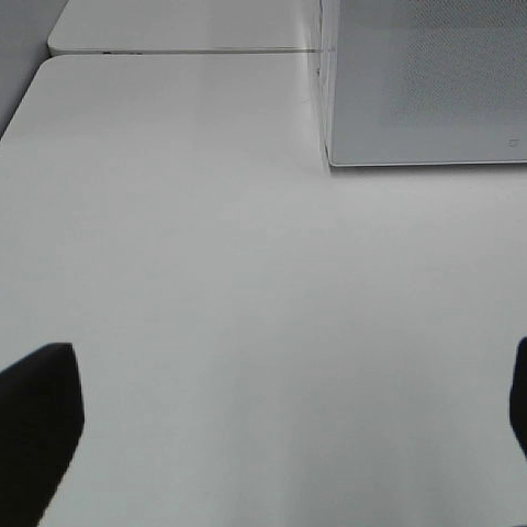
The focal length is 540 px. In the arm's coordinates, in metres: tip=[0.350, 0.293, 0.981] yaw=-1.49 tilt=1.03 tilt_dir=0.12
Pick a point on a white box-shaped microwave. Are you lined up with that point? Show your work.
White box-shaped microwave: at (478, 82)
Spot straight below the gripper: below the picture
Error right in the picture ≈ 0.142 m
Error up in the picture ≈ 0.334 m
Picture right, in the arm's axes = (cos(yaw), sin(yaw)) = (cos(-1.49), sin(-1.49)) = (0.081, -0.997)
Picture up, in the arm's axes = (-sin(yaw), cos(yaw)) = (0.997, 0.081)
Move = error right × picture right + error up × picture up = 0.142 × (0.081, -0.997) + 0.334 × (0.997, 0.081) = (0.345, -0.115) m
Target = tip + move = (0.350, 0.293) + (0.345, -0.115) = (0.695, 0.178) m
Length of the move = √(0.345² + (-0.115)²) = 0.364 m
Lined up (within 0.02 m)? 0.364 ≥ 0.02, so no
